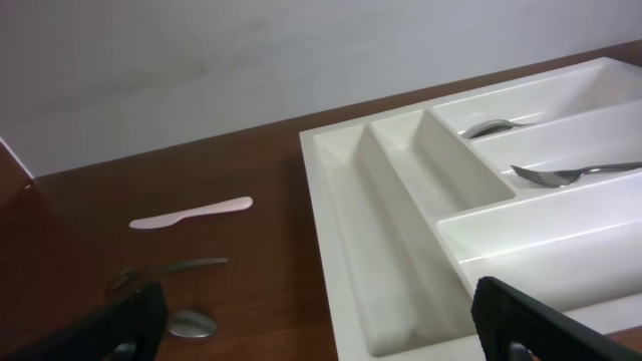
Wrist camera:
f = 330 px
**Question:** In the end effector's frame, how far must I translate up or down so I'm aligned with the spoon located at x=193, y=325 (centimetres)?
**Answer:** The TCP, moving up or down in the gripper frame to center on the spoon located at x=193, y=325, needs to go 16.3 centimetres down.

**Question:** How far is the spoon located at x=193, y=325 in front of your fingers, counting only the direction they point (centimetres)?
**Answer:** Approx. 12.5 centimetres.

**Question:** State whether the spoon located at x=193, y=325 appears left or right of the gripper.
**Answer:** Left!

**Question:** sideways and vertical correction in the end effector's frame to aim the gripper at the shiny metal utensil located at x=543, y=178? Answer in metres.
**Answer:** Move the gripper 0.232 metres right and 0.075 metres down.

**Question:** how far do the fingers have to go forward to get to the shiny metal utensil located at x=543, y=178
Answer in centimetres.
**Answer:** Around 23.5 centimetres forward.

